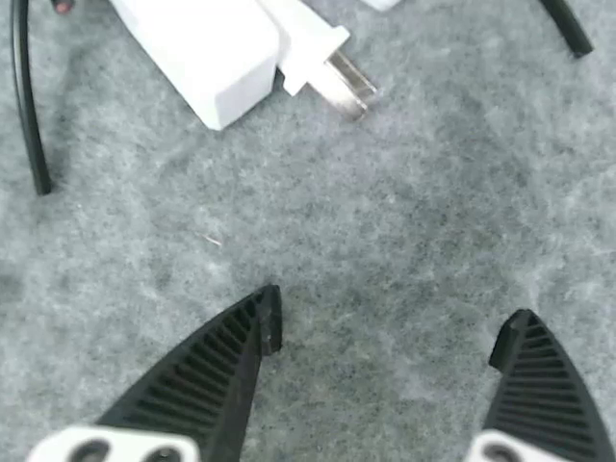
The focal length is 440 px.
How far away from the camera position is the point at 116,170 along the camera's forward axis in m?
0.12

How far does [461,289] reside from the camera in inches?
5.16

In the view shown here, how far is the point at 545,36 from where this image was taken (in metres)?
0.13

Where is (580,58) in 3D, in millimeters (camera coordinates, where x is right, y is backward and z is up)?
(84, -133, 51)

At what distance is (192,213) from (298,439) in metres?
0.07

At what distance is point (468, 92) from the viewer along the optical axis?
0.13m

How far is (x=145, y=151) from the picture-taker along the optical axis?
116 mm

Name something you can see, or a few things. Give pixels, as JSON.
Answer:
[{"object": "loose black cord", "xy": [28, 115]}]

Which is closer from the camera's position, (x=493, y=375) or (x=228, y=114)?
(x=228, y=114)

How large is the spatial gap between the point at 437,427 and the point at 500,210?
0.07m

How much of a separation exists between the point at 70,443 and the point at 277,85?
0.09 metres

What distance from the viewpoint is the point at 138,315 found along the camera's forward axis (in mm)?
118

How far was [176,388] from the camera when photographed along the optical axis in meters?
0.09

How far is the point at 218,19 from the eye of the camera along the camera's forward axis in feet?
0.30

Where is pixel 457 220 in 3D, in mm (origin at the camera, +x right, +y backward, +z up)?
(46, -130, 2)
